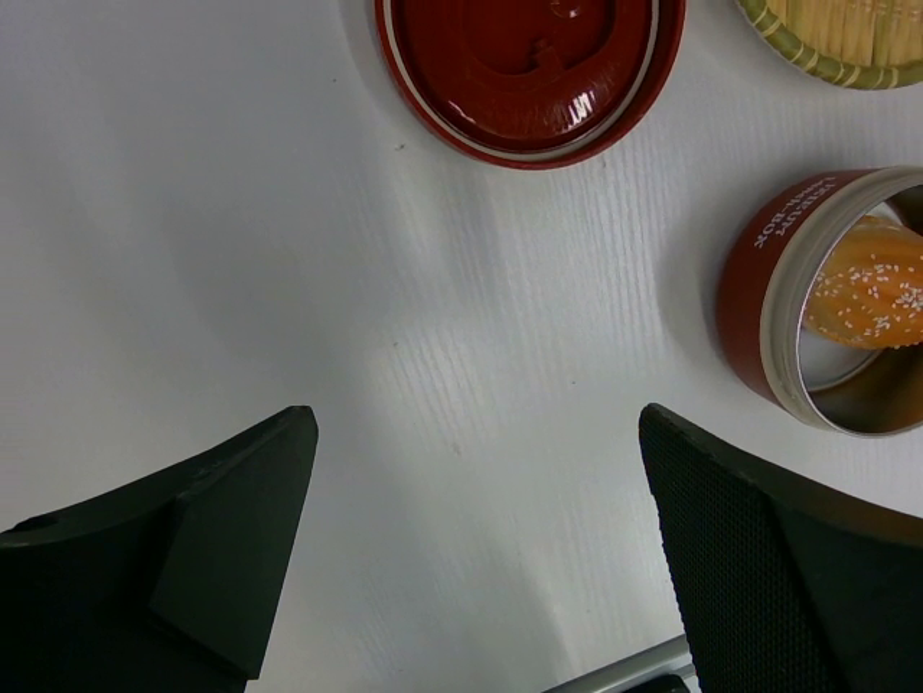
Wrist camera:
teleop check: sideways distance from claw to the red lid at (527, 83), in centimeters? Right by 2.0 centimeters
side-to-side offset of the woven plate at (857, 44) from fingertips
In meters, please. Right by 0.159 meters
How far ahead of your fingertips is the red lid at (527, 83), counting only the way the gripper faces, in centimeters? About 13.7 centimeters
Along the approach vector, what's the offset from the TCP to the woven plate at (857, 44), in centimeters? About 16.5 centimeters
